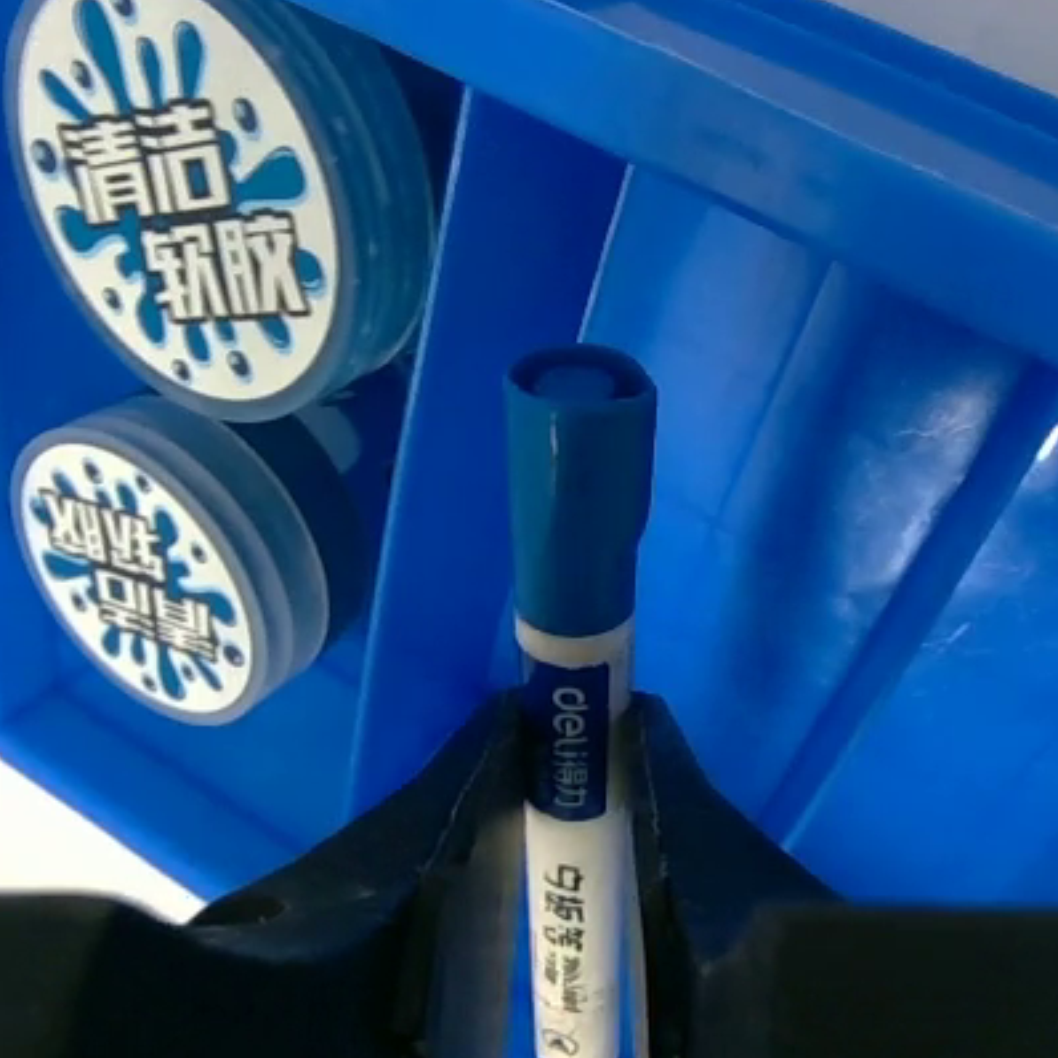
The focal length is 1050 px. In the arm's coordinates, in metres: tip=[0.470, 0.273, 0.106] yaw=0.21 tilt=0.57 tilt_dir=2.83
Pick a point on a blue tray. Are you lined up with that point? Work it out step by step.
Blue tray: at (1046, 559)
Spot straight below the gripper: (785, 490)
Offset right in the image ≈ 0.050 m
Offset up in the image ≈ -0.001 m
Image right, in the arm's axes = (cos(yaw), sin(yaw)) = (cos(0.21), sin(0.21)) = (0.978, 0.208)
Image up, in the arm's axes = (-sin(yaw), cos(yaw)) = (-0.208, 0.978)
Move = offset right · image right + offset up · image up = 0.050 · (0.978, 0.208) + (-0.001) · (-0.208, 0.978) = (0.049, 0.009) m
New position = tip + move = (0.470, 0.273) + (0.049, 0.009) = (0.519, 0.282) m
Length of the move = √(0.049² + 0.009²) = 0.050 m
Lined up (within 0.02 m)? 0.050 ≥ 0.02, so no
